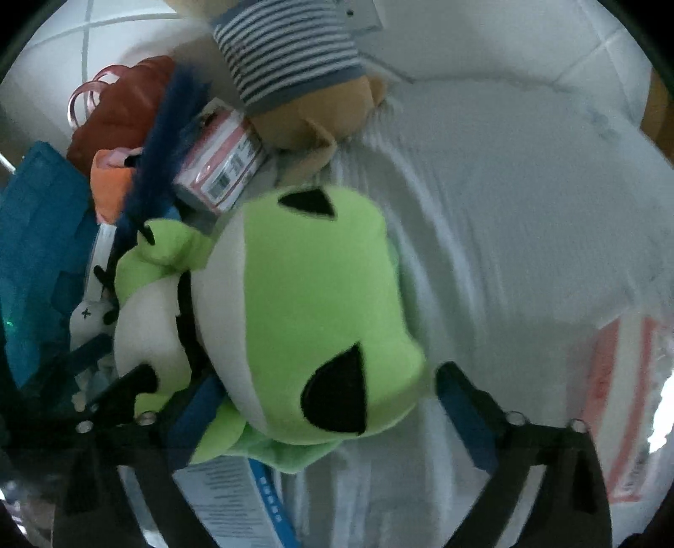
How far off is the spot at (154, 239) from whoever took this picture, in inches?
5.1 in

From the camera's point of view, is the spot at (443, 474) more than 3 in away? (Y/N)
Y

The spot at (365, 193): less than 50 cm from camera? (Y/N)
Y

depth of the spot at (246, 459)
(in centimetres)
14.3 cm

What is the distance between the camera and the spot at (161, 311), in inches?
4.8 in

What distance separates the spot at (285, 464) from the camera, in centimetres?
11.7 cm

